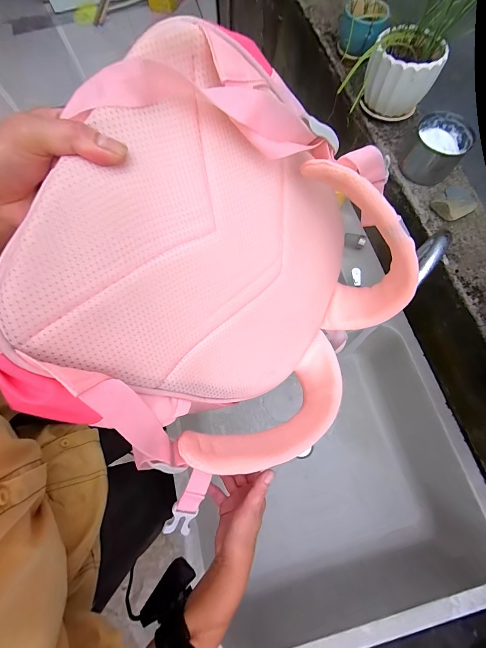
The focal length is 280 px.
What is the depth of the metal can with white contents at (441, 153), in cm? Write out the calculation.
Endpoints: (460, 117), (408, 180)
Physical span ≈ 16.0 cm
Span in pixels = √((460 − 408)² + (180 − 117)²) = 82 px
Distance = focal length × physical span / span in pixels = 280 × 16.0 / 82 = 54.6 cm
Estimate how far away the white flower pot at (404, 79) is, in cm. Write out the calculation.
Endpoints: (365, 70), (441, 70)
Physical span ≈ 15.6 cm
Span in pixels = 441 − 365 = 76 px
Distance = focal length × physical span / span in pixels = 280 × 15.6 / 76 = 57.5 cm
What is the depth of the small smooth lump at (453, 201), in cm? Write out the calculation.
Endpoints: (440, 217), (470, 192)
Physical span ≈ 7.7 cm
Span in pixels = √((470 − 440)² + (217 − 192)²) = 39 px
Distance = focal length × physical span / span in pixels = 280 × 7.7 / 39 = 55.3 cm
